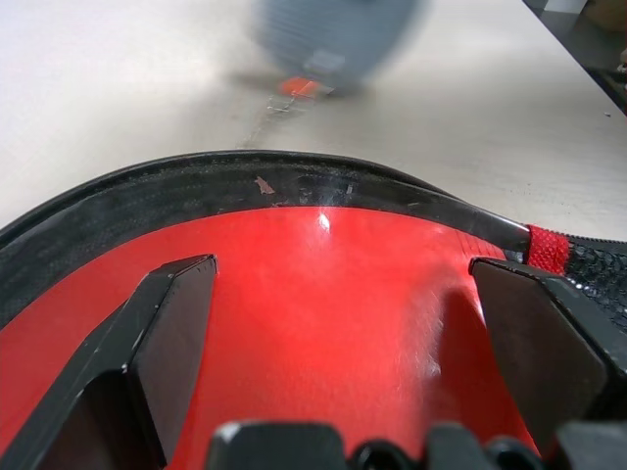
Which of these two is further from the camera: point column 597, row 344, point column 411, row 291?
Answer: Point column 411, row 291.
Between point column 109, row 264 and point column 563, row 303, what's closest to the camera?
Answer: Point column 563, row 303.
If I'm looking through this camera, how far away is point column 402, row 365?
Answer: 99 millimetres.
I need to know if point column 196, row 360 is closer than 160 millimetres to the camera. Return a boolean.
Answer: True
